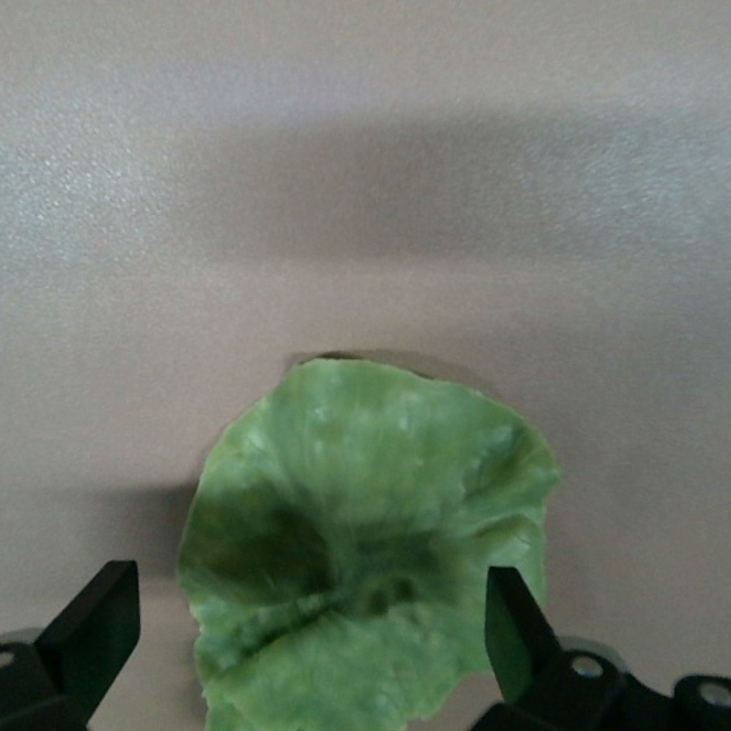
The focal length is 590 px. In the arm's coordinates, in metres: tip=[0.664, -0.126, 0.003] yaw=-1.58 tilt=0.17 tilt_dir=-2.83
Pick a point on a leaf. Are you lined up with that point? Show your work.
Leaf: at (369, 549)
Spot straight below the gripper: (313, 595)
Gap right in the image: about 0.016 m
Gap up in the image: about 0.015 m
Image right, in the arm's axes = (cos(yaw), sin(yaw)) = (cos(-1.58), sin(-1.58)) = (-0.009, -1.000)
Image up, in the arm's axes = (-sin(yaw), cos(yaw)) = (1.000, -0.009)
Move = gap right * image right + gap up * image up = 0.016 * (-0.009, -1.000) + 0.015 * (1.000, -0.009) = (0.015, -0.016) m
Target = tip + move = (0.664, -0.126) + (0.015, -0.016) = (0.679, -0.142) m
Length of the move = sqrt(0.015^2 + (-0.016)^2) = 0.022 m
Lined up (within 0.02 m)? 0.022 >= 0.02, so no
